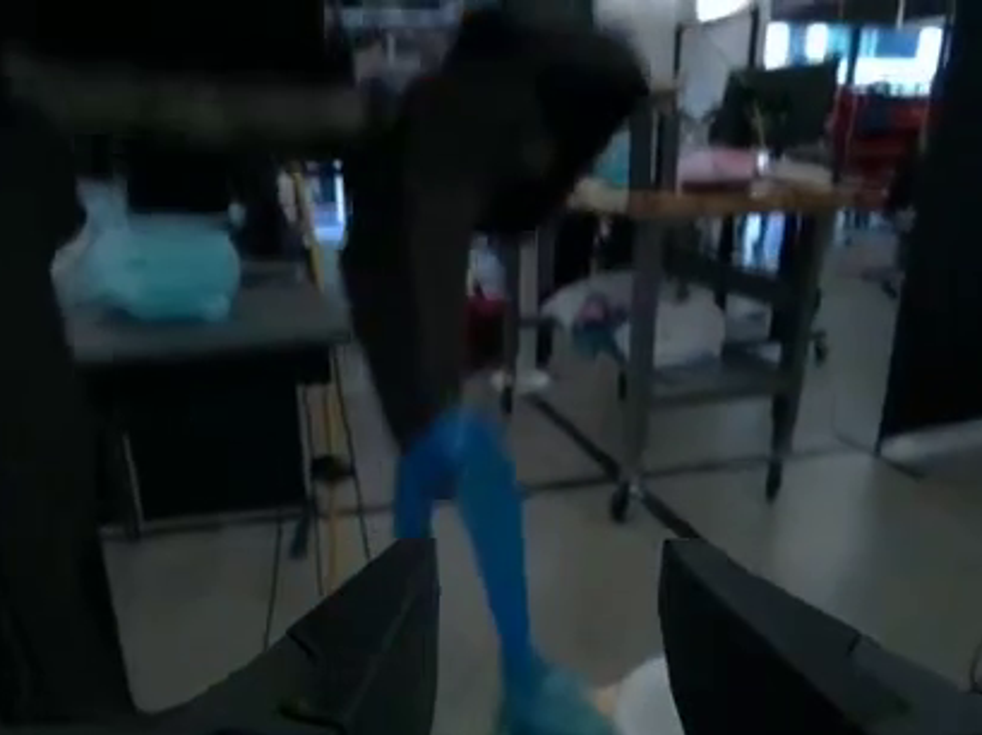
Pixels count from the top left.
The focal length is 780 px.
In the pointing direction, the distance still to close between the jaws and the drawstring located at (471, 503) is 35 mm.
